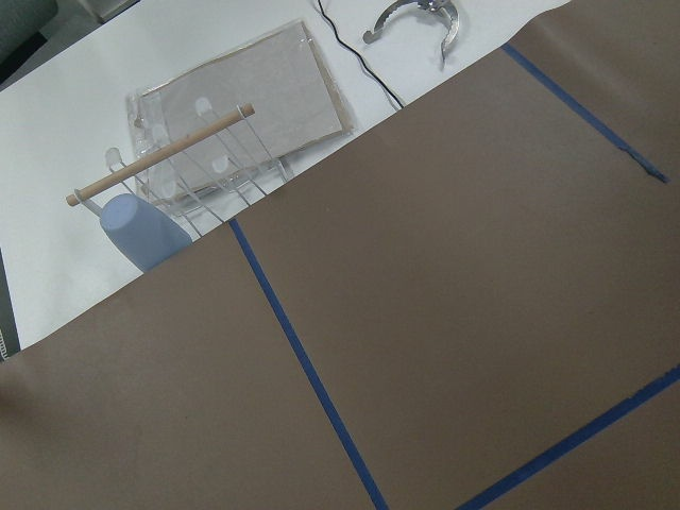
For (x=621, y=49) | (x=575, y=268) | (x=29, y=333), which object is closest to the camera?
(x=575, y=268)

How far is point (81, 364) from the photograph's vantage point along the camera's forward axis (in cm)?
58.4

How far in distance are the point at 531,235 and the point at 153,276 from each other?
441mm

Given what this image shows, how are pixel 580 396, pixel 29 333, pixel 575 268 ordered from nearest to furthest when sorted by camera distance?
pixel 580 396
pixel 575 268
pixel 29 333

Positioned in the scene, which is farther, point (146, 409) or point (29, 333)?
point (29, 333)

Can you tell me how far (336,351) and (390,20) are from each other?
23.30 inches

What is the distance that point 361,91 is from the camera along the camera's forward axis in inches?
30.71

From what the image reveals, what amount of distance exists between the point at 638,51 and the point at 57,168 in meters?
0.905

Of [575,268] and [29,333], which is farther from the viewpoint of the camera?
[29,333]

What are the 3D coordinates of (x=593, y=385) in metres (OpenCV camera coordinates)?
(0.224, 0.113, 0.437)

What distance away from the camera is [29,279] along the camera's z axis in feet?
2.597

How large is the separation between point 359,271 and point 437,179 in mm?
139

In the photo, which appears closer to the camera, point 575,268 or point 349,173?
point 575,268

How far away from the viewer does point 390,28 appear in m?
0.820

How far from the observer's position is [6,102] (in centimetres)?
99.8

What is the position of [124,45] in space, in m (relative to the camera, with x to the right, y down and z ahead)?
(-0.426, -0.420, 0.974)

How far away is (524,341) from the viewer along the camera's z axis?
46.7cm

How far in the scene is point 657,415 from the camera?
16.35 inches

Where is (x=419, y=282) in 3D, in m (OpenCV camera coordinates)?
(0.082, 0.025, 0.518)

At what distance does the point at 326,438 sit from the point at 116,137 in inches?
26.50

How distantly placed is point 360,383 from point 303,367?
0.064 m

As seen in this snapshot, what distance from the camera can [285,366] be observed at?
0.519 meters

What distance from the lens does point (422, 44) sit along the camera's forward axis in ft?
2.586
